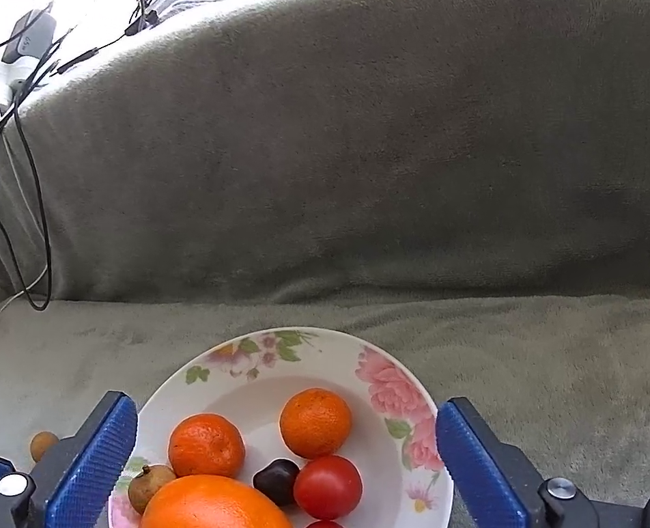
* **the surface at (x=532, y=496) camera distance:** 67 mm
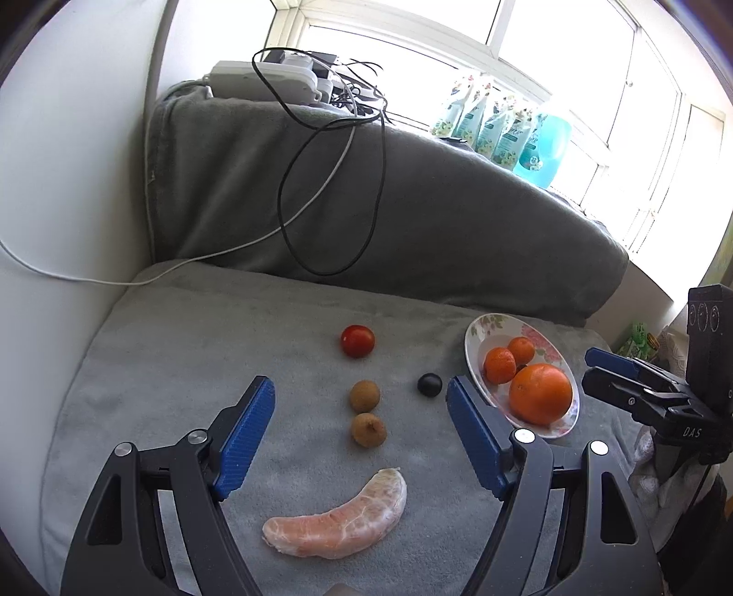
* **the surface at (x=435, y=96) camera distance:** 819 mm
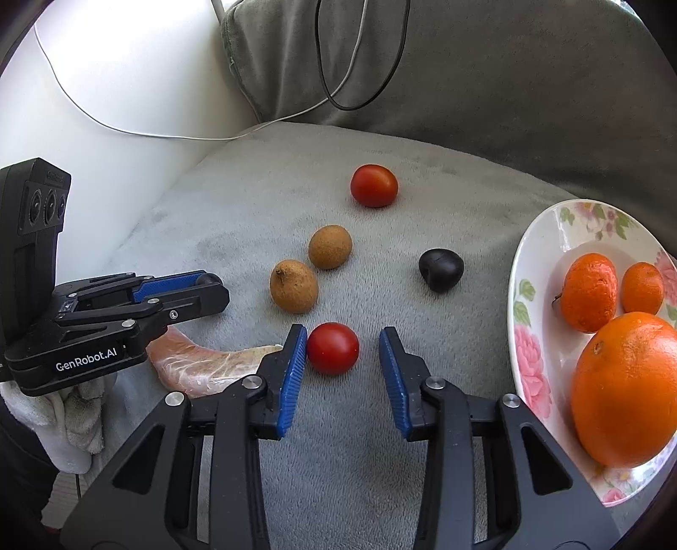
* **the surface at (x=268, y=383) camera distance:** 74 mm
